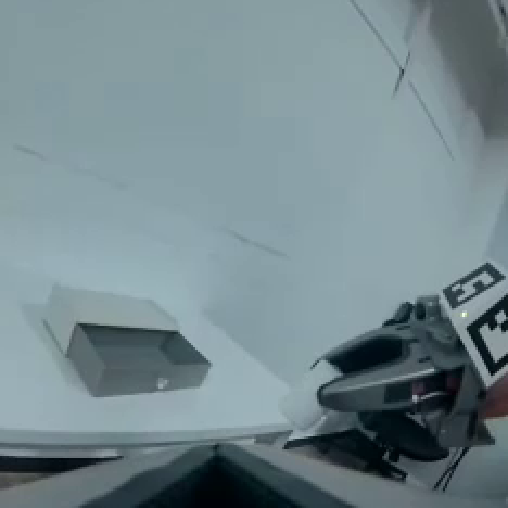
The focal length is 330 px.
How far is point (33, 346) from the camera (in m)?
0.506
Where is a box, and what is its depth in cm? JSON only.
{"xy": [124, 346], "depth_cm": 62.5}
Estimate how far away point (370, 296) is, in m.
1.728
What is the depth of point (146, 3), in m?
0.698
